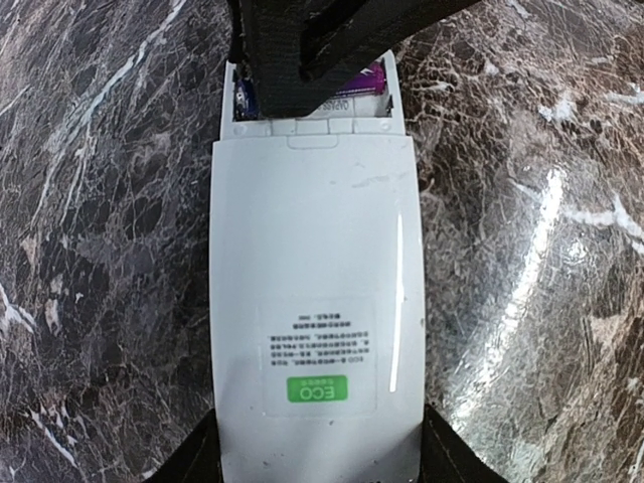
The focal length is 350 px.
Query: Is the point at (311, 37) more in the foreground than the point at (445, 105)? Answer yes or no.
Result: Yes
Query: Is the point at (272, 401) more in the foreground than the point at (189, 113)? Answer yes or no.
Result: Yes
Query: how far away is the point at (543, 424) from the camera in this shot
Measure in m. Leave out the unit.
Result: 0.090
Query: What's the camera depth reading for the point at (574, 418)? Measure in m. Leave out the unit.
Result: 0.088
Query: Compute the depth of the point at (325, 287) in camera coordinates. Measure in m. Leave out the unit.
Result: 0.082
